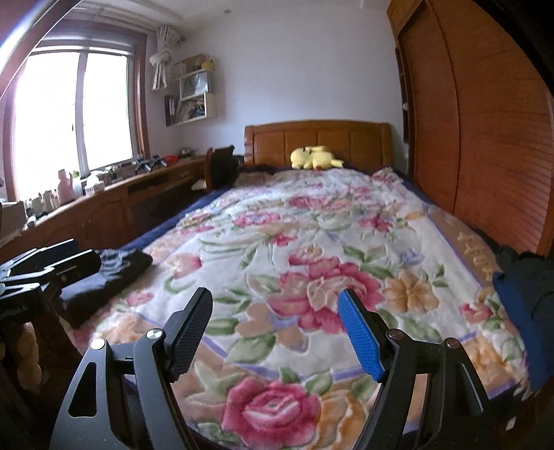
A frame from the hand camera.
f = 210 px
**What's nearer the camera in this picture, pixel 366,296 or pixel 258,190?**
Pixel 366,296.

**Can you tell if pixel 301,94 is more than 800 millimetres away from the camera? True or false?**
True.

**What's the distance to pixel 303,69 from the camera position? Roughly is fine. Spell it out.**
One thousand five hundred five millimetres.

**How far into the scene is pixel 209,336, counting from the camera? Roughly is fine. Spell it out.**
Two hundred twenty millimetres.

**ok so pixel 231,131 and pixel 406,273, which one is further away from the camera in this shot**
Pixel 231,131.

